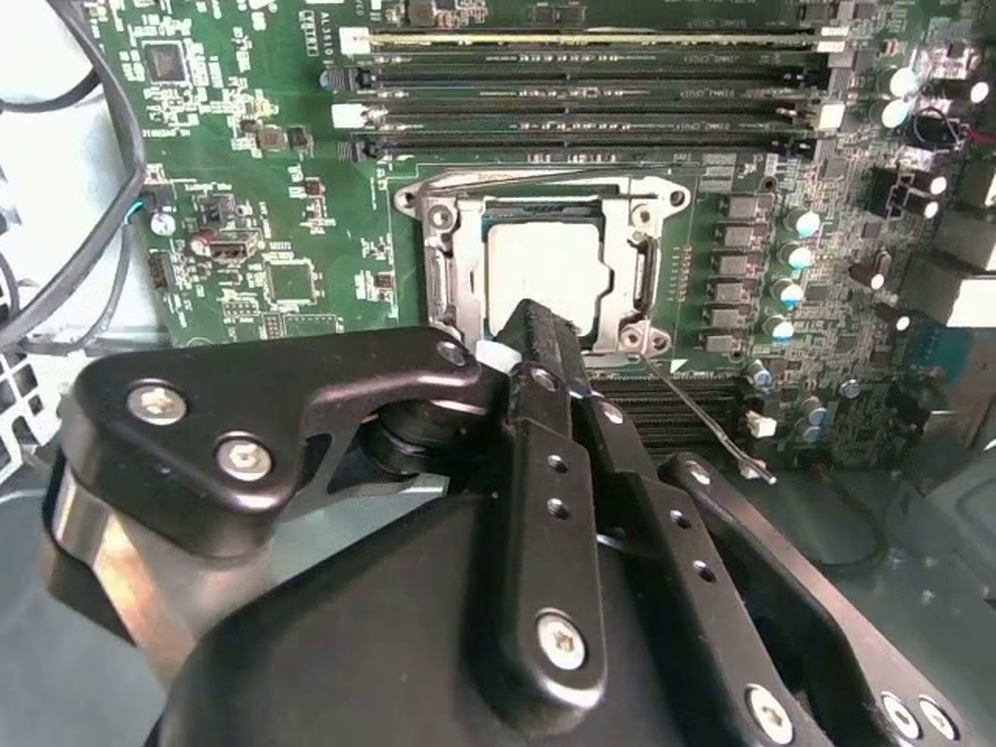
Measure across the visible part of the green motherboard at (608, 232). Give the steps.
True size ≈ 28.8 cm
Edges: (147, 232), (931, 232)
Size in the image = 931 - 147 = 784 px
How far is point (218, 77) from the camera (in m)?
0.199
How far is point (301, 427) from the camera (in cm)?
7.9
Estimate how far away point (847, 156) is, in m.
0.213
